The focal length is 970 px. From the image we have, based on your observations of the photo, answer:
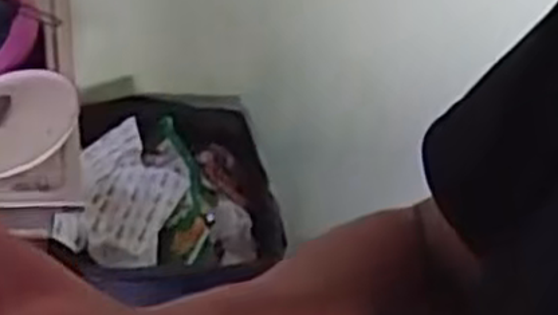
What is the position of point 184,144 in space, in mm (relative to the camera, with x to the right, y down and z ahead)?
(-144, -21, 1480)

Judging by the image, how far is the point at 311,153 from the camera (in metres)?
1.593

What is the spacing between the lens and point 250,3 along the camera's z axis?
1364 millimetres

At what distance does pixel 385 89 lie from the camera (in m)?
1.615

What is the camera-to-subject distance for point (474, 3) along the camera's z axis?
1.604 m

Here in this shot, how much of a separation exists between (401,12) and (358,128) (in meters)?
0.202

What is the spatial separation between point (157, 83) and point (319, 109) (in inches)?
10.44

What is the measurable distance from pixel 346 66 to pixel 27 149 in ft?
2.081

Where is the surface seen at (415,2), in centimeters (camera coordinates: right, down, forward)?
(20.9, -24.1, 154.3)

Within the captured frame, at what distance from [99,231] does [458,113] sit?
1006 mm

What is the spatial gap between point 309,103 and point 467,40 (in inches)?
11.42

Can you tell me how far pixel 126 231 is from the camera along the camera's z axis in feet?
4.487

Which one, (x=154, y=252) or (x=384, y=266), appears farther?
(x=154, y=252)

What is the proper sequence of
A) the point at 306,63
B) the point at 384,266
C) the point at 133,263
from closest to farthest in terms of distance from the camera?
the point at 384,266 < the point at 133,263 < the point at 306,63

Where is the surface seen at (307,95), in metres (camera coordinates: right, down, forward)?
(0.045, -0.098, 1.559)

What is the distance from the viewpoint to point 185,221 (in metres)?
1.404

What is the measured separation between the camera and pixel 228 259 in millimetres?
1399

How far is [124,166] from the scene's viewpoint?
138.6 centimetres

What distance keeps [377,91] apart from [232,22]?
1.097 ft

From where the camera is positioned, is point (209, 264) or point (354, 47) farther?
point (354, 47)

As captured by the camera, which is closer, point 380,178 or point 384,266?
point 384,266

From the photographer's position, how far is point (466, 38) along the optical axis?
1.638 meters

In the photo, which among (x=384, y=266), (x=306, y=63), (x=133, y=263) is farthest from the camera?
(x=306, y=63)
